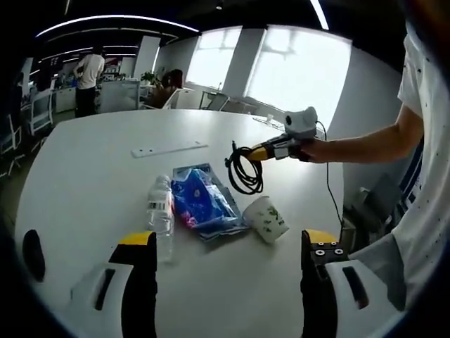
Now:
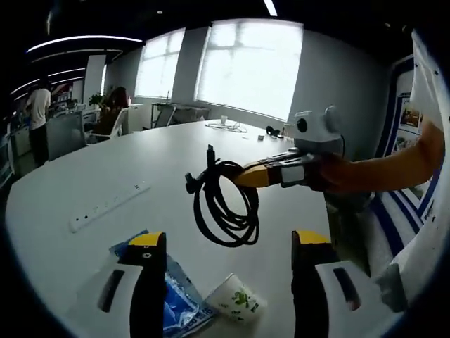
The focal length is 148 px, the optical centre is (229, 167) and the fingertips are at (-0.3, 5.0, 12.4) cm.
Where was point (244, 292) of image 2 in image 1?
[275, 209]
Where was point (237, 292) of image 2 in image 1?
[270, 206]
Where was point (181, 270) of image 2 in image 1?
[228, 192]
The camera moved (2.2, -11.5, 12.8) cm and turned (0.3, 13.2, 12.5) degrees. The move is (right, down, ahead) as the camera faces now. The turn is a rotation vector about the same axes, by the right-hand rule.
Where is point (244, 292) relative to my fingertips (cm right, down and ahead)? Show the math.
In image 1: (275, 209)
Lens distortion: too large to triangulate
Depth ~ 16.0 cm
Right of the camera ~ 2.2 cm
Down from the camera ~ 18.3 cm
From the fingertips = (right, down, depth) - fingertips = (2.2, 18.3, 16.0) - (-0.3, 5.0, 12.4) = (2.5, 13.3, 3.6) cm
Between the fingers? no
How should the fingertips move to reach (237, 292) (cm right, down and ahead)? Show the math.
In image 1: (270, 206)
Lens distortion: too large to triangulate
Depth ~ 15.6 cm
Right of the camera ~ 1.2 cm
Down from the camera ~ 17.8 cm
From the fingertips = (right, down, depth) - fingertips = (1.2, 17.8, 15.6) - (-0.3, 5.0, 12.4) = (1.5, 12.8, 3.2) cm
Between the fingers? no
